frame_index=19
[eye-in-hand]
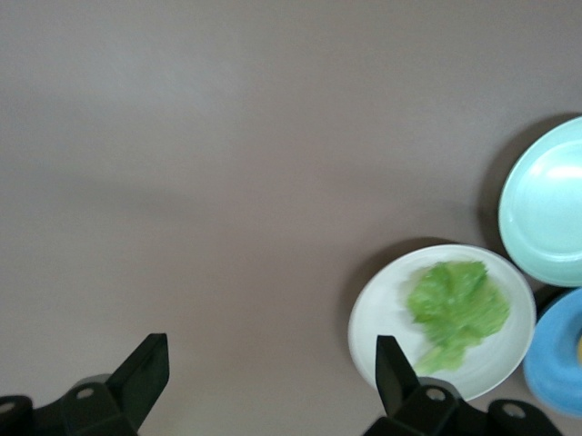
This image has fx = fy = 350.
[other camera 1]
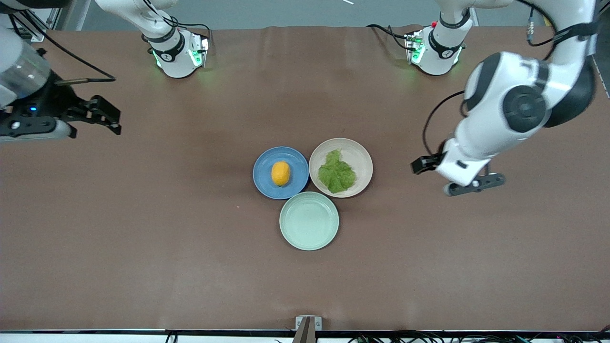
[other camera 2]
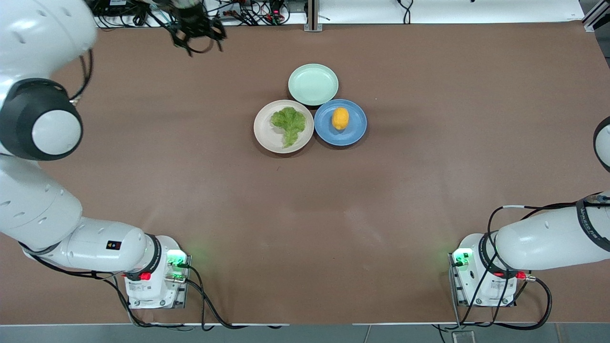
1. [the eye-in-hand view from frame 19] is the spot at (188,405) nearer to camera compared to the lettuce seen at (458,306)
no
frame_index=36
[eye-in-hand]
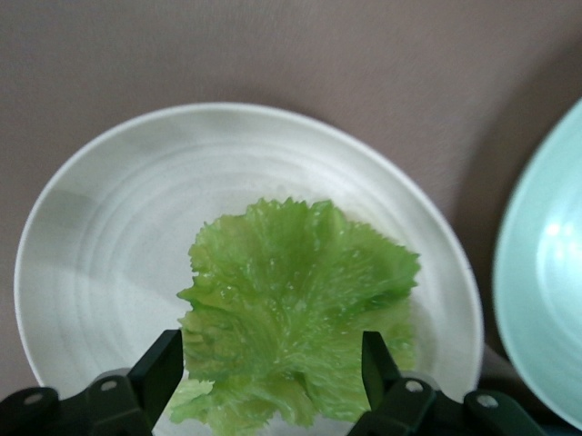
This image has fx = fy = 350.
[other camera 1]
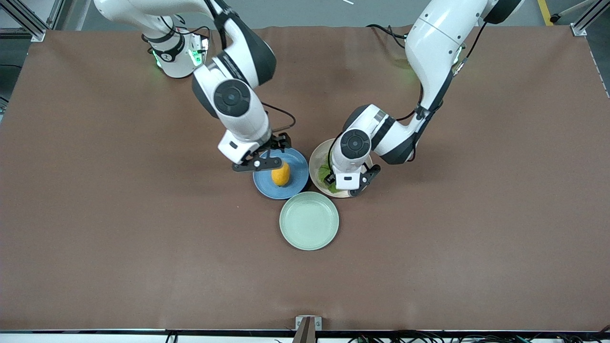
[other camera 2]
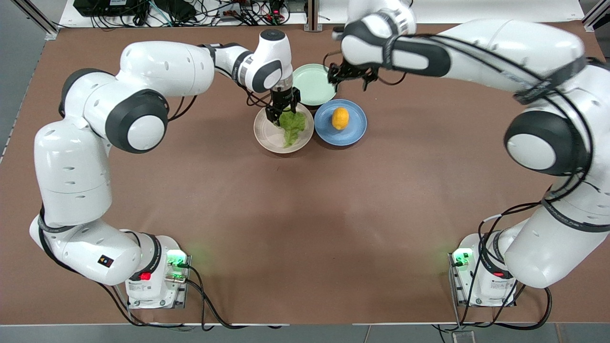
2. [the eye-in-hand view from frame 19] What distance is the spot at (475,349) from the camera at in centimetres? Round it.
46 centimetres
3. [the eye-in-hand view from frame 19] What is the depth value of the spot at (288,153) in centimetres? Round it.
41 centimetres
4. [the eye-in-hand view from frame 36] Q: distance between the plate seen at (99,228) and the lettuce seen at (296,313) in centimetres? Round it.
11 centimetres
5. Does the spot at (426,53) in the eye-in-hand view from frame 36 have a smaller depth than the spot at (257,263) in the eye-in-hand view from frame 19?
yes
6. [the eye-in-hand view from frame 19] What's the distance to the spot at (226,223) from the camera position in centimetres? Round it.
44 centimetres
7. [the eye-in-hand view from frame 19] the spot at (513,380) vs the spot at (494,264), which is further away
the spot at (513,380)
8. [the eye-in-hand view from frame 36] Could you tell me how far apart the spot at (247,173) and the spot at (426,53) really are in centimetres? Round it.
9 centimetres
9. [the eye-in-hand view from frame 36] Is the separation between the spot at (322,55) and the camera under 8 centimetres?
no
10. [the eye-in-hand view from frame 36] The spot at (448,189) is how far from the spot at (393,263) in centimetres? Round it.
5 centimetres
